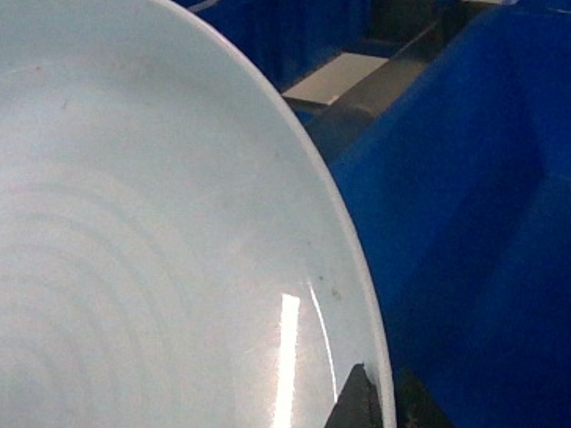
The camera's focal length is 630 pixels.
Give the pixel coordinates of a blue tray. x=485, y=232
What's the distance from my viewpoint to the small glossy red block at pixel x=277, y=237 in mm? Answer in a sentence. There isn't a small glossy red block in this view.
